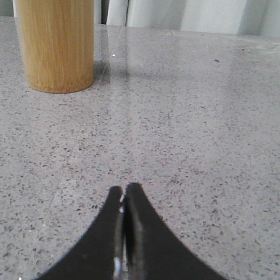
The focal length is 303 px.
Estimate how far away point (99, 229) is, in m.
0.08
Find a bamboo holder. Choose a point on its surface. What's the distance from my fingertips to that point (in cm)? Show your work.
Where the fingertips would meet: at (132, 208), depth ≈ 11.7 cm
Bamboo holder: at (53, 35), depth ≈ 30.7 cm
Forward = object depth − fingertip depth = 30.7 − 11.7 = 19.0 cm
Right of the fingertips ≈ -7.4 cm
Down from the fingertips ≈ -12.1 cm
Distance = √(forward² + right² + down²) = √(19.0² + (-7.4)² + (-12.1)²) = 23.7 cm
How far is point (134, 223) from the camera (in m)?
0.09
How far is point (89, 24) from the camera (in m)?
0.33
